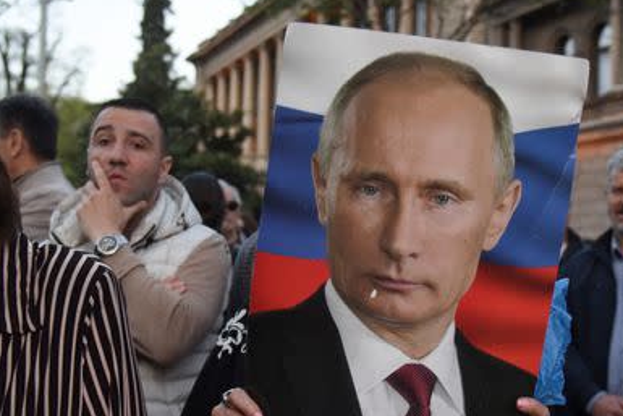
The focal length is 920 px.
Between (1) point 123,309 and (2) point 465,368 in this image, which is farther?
(1) point 123,309

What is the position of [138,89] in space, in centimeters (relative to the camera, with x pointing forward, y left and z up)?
(3419, 622, 425)

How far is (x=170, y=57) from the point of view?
39.7 meters

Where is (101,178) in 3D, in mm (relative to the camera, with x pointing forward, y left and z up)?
(2980, 661, 90)

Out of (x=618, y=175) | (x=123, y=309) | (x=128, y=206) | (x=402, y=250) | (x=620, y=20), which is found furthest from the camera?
(x=620, y=20)

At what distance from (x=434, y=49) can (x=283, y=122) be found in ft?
0.90

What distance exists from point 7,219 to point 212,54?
197 feet

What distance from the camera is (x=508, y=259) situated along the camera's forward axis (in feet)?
4.96

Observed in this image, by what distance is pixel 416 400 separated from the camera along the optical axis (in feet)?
4.90

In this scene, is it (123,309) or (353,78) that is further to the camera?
(123,309)

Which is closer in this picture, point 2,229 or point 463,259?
point 463,259

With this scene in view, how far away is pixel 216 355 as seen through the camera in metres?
1.78

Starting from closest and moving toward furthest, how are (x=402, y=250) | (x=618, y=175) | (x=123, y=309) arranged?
(x=402, y=250)
(x=123, y=309)
(x=618, y=175)

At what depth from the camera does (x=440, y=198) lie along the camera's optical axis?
1.48 m

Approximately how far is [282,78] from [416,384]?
1.83 feet

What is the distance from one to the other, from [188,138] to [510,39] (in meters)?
10.9

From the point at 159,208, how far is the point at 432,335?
1.87 m

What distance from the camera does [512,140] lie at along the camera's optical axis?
152 centimetres

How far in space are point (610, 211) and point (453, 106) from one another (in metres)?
2.95

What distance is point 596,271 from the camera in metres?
4.21

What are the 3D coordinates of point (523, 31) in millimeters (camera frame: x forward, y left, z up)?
(30225, -7025, 5829)

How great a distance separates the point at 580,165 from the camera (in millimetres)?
26636

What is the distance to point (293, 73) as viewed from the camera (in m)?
1.54
